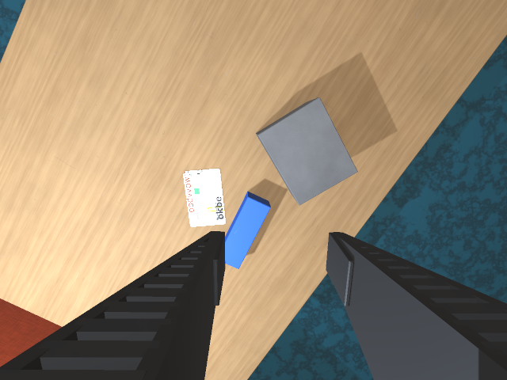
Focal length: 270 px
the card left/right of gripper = left
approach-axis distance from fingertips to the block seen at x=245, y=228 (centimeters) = 25.7
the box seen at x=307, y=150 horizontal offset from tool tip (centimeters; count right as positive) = 5.9
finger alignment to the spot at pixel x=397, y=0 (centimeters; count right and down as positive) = 18.1, -20.3
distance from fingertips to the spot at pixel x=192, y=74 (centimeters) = 32.6
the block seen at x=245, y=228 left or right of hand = left
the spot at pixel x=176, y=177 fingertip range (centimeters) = 31.5
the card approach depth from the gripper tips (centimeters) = 29.0
